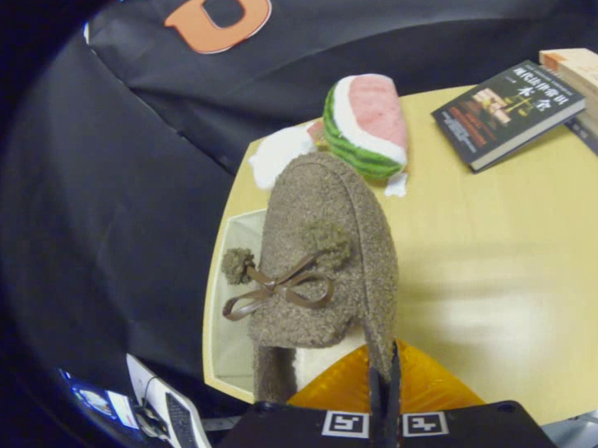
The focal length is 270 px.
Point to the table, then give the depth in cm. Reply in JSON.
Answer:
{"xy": [557, 253], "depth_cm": 23.6}

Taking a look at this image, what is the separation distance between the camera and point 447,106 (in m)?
0.41

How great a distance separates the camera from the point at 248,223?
41.6 cm

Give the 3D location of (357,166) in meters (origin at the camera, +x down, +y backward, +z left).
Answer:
(-0.112, -0.431, -0.095)

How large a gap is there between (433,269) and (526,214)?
0.591 feet

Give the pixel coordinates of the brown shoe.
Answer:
(322, 253)

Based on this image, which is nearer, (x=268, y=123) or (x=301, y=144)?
(x=301, y=144)

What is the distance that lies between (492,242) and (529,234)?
0.203ft

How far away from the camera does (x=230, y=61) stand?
2.069 feet

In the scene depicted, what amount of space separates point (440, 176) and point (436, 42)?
445 millimetres

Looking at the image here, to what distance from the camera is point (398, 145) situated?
1.314 ft

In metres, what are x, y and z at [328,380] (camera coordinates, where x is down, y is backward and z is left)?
(0.079, -0.099, -0.006)

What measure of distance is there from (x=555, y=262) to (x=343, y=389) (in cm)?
36.3

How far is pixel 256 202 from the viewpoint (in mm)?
660

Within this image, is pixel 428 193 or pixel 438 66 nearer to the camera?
pixel 428 193

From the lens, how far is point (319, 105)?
0.75 m

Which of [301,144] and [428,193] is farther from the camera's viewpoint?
[301,144]

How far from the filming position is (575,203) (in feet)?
0.79

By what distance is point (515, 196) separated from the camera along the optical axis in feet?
1.03
